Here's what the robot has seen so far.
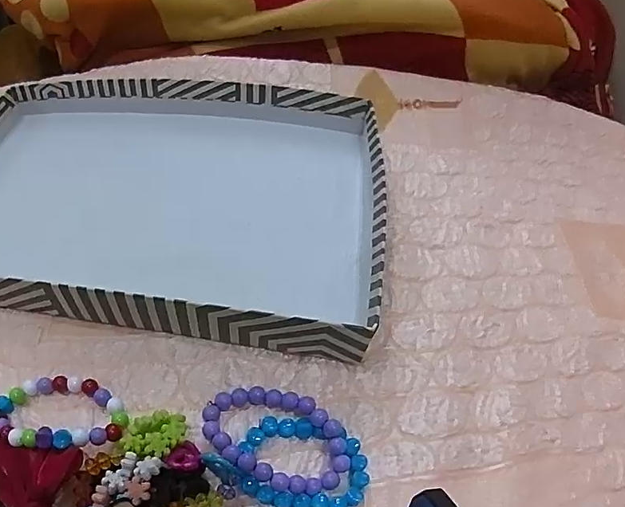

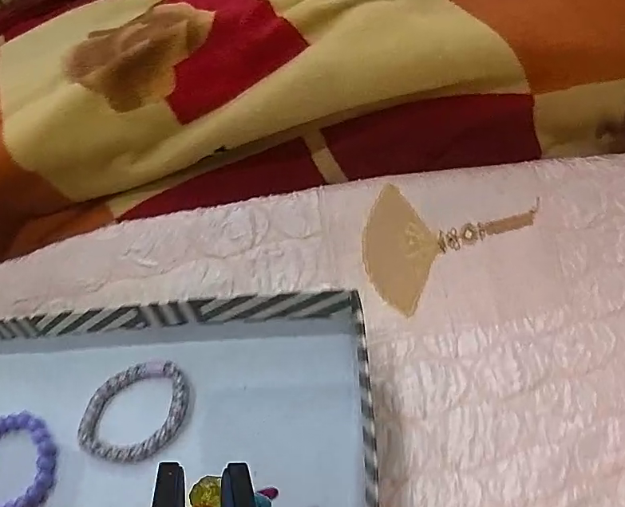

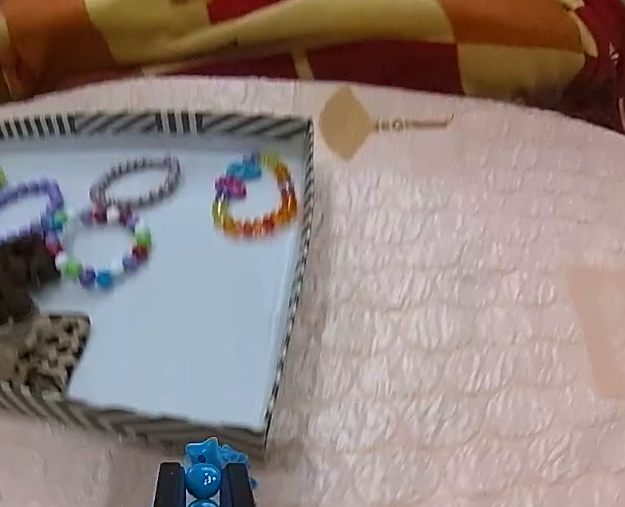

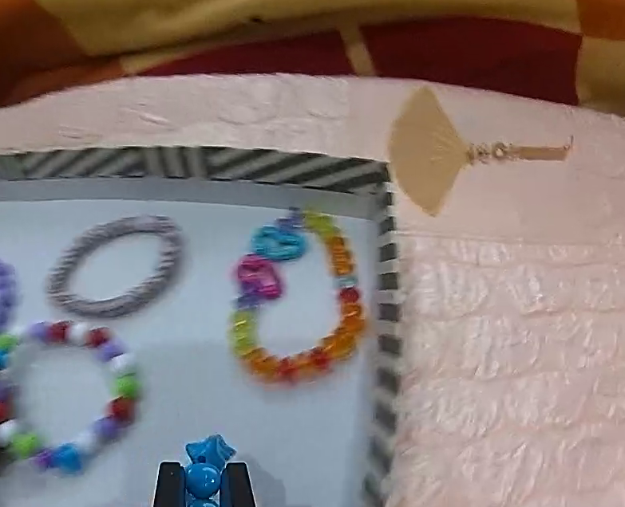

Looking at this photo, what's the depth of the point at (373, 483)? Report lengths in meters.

0.135 m

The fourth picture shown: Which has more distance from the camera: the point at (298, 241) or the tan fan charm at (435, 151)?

the tan fan charm at (435, 151)

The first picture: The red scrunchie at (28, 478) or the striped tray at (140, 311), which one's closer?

the red scrunchie

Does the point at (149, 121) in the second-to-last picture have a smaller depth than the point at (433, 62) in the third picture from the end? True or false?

false

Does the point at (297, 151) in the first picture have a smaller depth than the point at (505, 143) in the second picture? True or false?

false

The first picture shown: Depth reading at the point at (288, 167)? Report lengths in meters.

0.374 m

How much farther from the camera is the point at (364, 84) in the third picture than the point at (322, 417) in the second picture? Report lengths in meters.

0.187 m

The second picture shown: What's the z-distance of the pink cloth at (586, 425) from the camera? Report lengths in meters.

0.204 m

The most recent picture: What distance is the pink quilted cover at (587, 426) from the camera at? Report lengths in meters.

0.178 m

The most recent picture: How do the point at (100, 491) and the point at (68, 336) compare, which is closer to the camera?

the point at (100, 491)

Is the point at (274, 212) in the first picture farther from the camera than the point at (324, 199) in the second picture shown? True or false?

true

